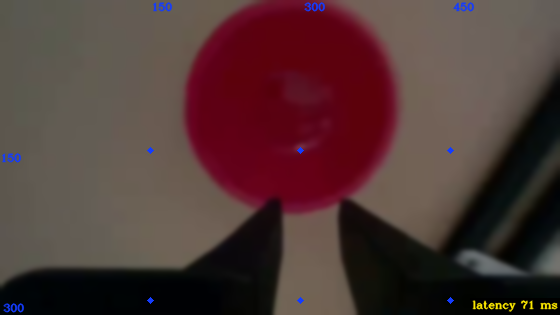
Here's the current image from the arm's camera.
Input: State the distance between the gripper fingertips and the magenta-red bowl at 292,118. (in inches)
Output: The magenta-red bowl at 292,118 is 3.5 inches away.
